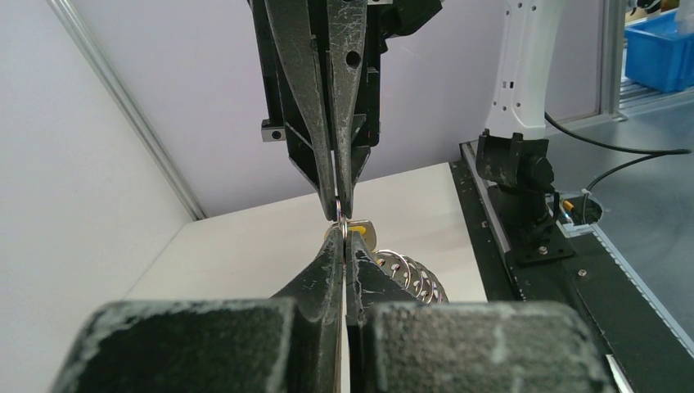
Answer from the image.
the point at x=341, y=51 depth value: 7.0 inches
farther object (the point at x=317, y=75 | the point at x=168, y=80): the point at x=168, y=80
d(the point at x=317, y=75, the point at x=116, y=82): 33.0 inches
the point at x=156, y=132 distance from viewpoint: 34.4 inches
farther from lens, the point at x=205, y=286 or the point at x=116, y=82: the point at x=116, y=82
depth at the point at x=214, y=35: 29.4 inches
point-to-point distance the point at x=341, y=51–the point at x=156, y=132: 33.4 inches
